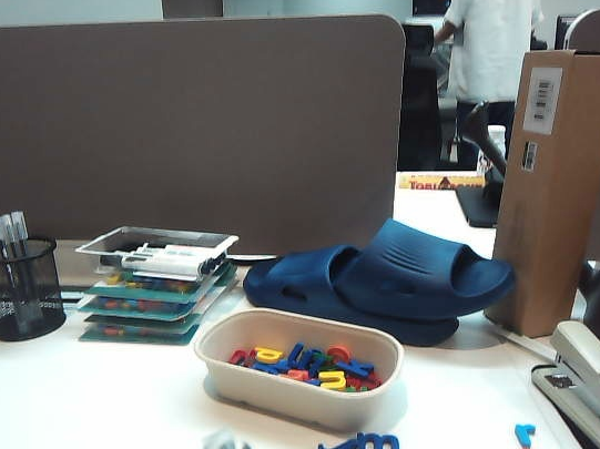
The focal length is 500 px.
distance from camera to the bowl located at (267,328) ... 52.9 centimetres.
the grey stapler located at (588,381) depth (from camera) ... 41.8 centimetres.
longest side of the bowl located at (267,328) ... 18.3 centimetres.
